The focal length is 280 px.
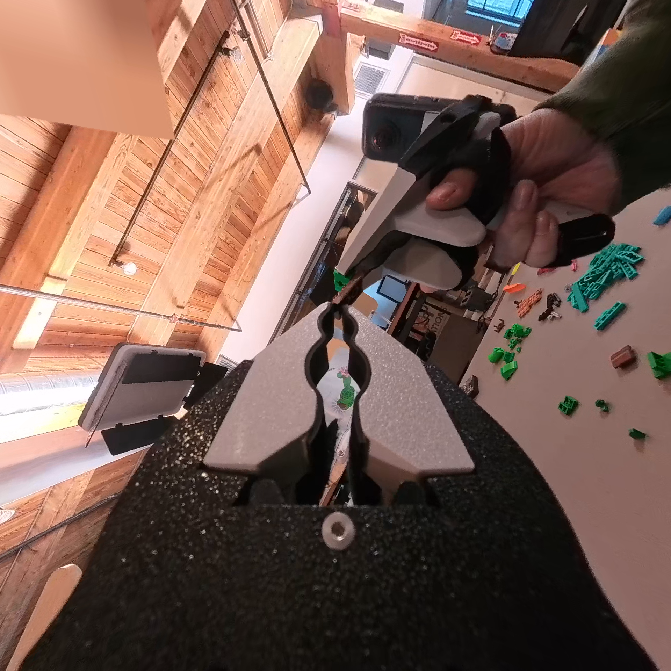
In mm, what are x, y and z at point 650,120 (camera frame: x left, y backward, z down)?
(-169, -151, -116)

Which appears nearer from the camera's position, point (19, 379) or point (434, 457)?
point (434, 457)

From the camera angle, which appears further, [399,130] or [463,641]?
[399,130]

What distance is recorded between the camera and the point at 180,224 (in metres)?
3.141

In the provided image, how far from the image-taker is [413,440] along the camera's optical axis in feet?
0.229

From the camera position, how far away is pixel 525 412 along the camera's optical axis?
13.52 inches

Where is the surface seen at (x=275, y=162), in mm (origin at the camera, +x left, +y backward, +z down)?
(883, -4172, -2561)

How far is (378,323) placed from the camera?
9.642 ft

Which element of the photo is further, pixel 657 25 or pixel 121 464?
pixel 121 464

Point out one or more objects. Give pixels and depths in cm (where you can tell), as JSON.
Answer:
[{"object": "green brick", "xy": [339, 279], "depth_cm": 15.6}, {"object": "counter", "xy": [566, 508]}]

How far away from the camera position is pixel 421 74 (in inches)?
170.38

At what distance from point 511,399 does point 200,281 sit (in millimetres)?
4122

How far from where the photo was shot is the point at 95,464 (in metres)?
2.152

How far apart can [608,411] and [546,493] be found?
0.254 m

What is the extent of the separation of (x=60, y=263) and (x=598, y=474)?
9.134 ft

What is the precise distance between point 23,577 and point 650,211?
5.605 m

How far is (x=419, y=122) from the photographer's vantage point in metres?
0.214

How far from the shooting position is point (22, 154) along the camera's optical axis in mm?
1810
